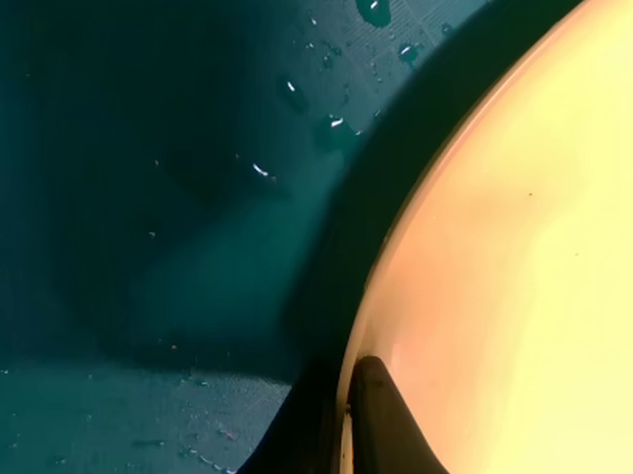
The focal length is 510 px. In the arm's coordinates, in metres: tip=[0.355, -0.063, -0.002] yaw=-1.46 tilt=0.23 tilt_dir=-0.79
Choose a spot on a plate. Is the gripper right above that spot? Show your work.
Plate: pixel (621, 234)
Spot straight below the gripper: (335, 365)
Gap right in the image ~ 0.060 m
Gap up in the image ~ 0.024 m
Image right, in the arm's axes = (cos(yaw), sin(yaw)) = (cos(-1.46), sin(-1.46)) = (0.111, -0.994)
Image up, in the arm's axes = (-sin(yaw), cos(yaw)) = (0.994, 0.111)
Move = gap right * image right + gap up * image up = 0.060 * (0.111, -0.994) + 0.024 * (0.994, 0.111) = (0.031, -0.057) m
Target = tip + move = (0.355, -0.063) + (0.031, -0.057) = (0.386, -0.120) m
Distance to move = sqrt(0.031**2 + (-0.057)**2) = 0.065 m
Lined up (within 0.02 m)? 0.065 >= 0.02, so no
